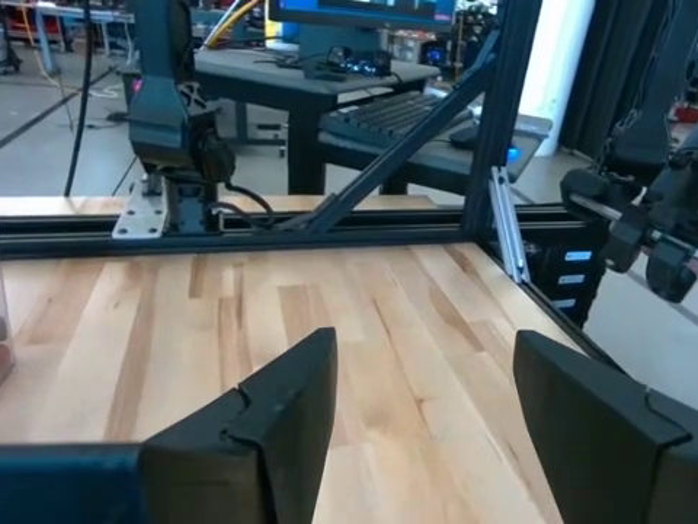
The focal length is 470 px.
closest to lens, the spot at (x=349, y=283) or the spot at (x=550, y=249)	The spot at (x=349, y=283).
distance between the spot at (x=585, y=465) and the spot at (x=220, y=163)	509 mm.
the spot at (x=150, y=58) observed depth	459 mm.
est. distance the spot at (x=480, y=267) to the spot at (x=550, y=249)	146 mm.
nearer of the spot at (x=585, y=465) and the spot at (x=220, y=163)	The spot at (x=585, y=465).
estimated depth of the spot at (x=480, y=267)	578 mm.
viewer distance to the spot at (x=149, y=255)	543 mm.
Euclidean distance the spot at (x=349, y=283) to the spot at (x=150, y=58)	293 mm.
